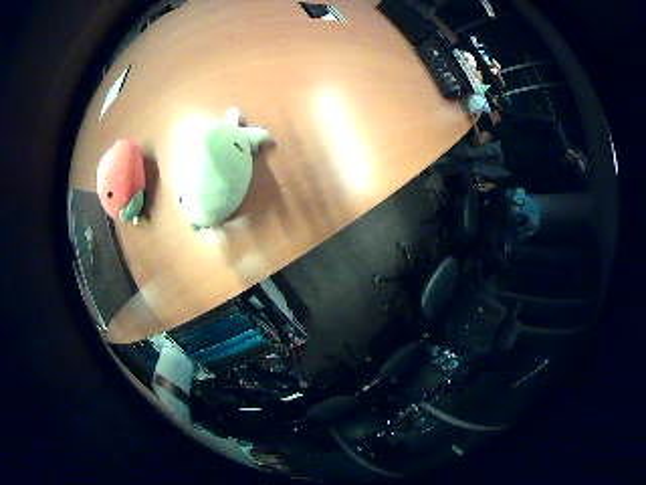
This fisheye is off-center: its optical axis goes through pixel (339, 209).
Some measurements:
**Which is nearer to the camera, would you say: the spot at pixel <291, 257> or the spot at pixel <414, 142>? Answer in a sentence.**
The spot at pixel <291, 257> and the spot at pixel <414, 142> differ in depth, and the closer of them is the spot at pixel <291, 257>.

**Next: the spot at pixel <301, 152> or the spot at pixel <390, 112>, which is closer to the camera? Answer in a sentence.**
Of the spot at pixel <301, 152> and the spot at pixel <390, 112>, the one in front from the camera's view is the spot at pixel <301, 152>.

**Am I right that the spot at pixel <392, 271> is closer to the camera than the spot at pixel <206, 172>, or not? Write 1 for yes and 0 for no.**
0

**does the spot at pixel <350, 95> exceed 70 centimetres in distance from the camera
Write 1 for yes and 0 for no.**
0

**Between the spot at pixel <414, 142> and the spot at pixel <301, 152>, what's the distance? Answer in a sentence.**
The spot at pixel <414, 142> and the spot at pixel <301, 152> sit about 34.9 centimetres from each other.

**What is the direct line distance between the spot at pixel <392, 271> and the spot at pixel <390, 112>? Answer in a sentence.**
The real-world distance between the spot at pixel <392, 271> and the spot at pixel <390, 112> is approximately 141.0 centimetres.

